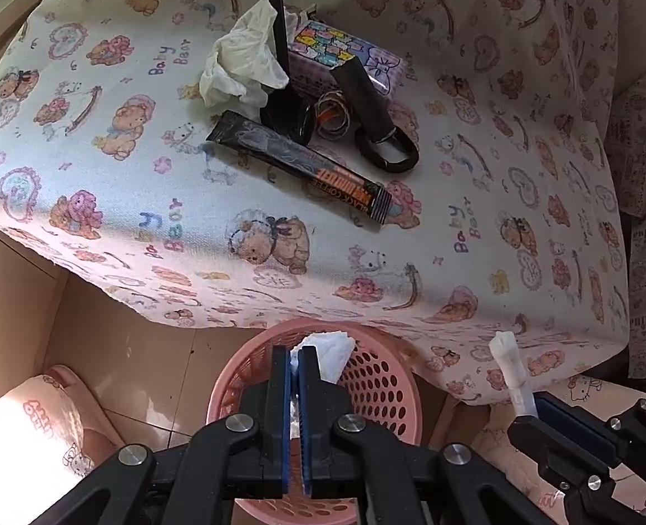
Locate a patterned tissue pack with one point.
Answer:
[341,57]

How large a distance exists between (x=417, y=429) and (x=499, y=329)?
0.218 m

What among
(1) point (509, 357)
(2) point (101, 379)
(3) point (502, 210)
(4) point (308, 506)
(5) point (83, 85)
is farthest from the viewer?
(2) point (101, 379)

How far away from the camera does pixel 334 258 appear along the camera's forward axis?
0.163 meters

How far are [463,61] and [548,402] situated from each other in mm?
258

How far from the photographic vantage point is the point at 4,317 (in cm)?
29.2

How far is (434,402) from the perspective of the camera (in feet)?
1.942

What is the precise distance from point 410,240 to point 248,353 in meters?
0.224

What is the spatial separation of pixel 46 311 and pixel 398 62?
1.907ft

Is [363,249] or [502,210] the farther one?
[502,210]

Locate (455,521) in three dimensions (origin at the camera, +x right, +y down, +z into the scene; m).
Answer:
(0.029, 0.052, 0.051)

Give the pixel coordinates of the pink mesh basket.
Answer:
[380,397]

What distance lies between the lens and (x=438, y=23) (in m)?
0.211

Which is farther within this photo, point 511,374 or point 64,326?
point 64,326

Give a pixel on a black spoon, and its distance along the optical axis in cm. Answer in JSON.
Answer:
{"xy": [280, 35], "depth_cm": 16.3}

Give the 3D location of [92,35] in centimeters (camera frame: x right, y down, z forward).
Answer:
(-15.9, -16.5, 16.2)

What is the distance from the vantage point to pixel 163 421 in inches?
18.32

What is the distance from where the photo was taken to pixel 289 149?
0.167 meters

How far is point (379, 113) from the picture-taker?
0.575ft

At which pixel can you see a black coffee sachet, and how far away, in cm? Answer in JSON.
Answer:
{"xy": [297, 166], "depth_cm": 16.5}

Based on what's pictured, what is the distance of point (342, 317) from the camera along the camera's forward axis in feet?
0.835

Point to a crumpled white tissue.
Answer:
[333, 349]
